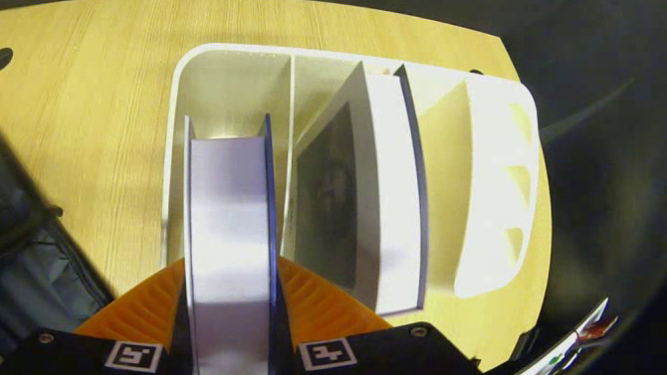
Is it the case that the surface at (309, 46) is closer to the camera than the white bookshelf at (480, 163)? no
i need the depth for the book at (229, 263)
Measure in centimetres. 12cm
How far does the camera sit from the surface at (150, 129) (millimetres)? 353mm
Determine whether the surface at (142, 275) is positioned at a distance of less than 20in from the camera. yes
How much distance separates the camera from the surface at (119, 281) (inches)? 12in
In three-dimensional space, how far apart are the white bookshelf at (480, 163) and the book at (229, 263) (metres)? 0.26m
